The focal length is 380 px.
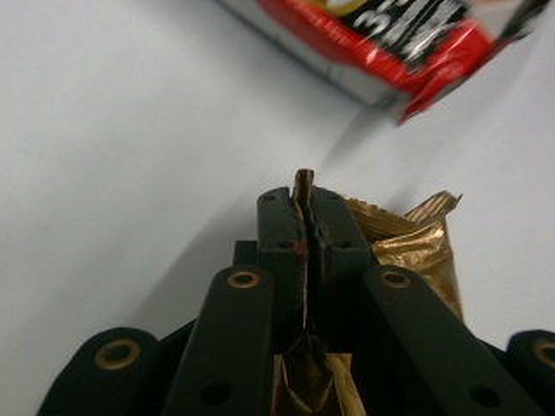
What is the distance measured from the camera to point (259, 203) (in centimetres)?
9.7

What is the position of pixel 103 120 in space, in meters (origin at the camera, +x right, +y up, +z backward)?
(-0.060, 0.030, -0.127)

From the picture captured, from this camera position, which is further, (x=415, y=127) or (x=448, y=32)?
(x=415, y=127)

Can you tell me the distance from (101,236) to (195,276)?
32 millimetres

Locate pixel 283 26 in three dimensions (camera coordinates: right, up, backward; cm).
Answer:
(0.2, 6.1, -12.6)

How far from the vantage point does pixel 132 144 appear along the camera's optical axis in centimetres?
12.6

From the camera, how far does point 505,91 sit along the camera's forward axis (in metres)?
0.159

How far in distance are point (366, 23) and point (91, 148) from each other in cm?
9.7

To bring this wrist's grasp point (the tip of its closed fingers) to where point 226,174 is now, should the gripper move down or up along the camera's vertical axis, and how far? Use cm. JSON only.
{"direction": "up", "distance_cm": 1.9}

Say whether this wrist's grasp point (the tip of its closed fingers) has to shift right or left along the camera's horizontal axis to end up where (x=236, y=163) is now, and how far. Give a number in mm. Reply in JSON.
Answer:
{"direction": "left", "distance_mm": 19}

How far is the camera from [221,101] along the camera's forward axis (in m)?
0.137

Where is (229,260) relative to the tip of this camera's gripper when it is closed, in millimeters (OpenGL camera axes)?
(-20, -9, -5)

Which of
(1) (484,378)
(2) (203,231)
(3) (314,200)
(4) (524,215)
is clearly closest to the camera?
(1) (484,378)

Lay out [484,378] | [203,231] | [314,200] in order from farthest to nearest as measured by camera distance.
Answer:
[203,231]
[314,200]
[484,378]

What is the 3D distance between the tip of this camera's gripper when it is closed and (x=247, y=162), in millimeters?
33

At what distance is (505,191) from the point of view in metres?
0.144

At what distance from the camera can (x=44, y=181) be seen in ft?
0.385

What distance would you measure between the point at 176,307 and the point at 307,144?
0.072m

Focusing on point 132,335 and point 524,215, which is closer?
point 132,335

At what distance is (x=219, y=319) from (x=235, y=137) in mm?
84

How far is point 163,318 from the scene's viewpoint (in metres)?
0.111

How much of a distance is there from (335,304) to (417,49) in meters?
0.081

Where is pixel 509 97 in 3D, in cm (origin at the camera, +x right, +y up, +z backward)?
(9.5, 4.5, -15.8)

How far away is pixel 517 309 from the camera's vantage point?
0.130 metres

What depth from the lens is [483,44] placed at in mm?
117

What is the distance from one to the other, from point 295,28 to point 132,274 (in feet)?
0.307

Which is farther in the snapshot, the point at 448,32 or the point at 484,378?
the point at 448,32
